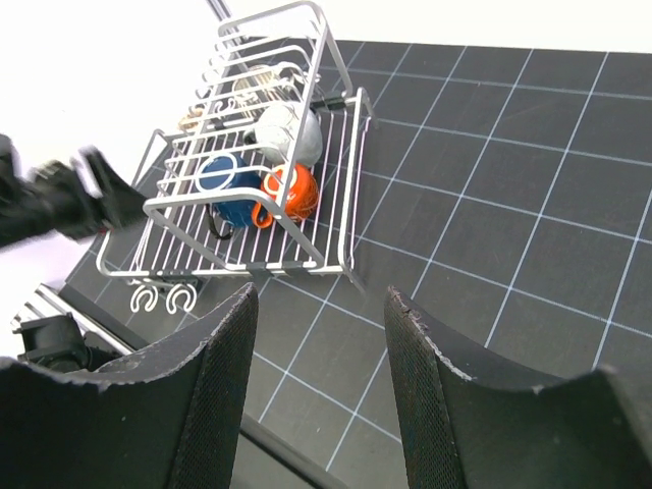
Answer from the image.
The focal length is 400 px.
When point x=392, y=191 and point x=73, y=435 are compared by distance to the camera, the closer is point x=73, y=435.
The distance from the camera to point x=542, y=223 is 50.4 centimetres.
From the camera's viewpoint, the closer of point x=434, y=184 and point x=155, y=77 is point x=434, y=184.
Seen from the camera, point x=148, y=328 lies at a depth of 65.2 centimetres.
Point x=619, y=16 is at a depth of 56.4 centimetres.
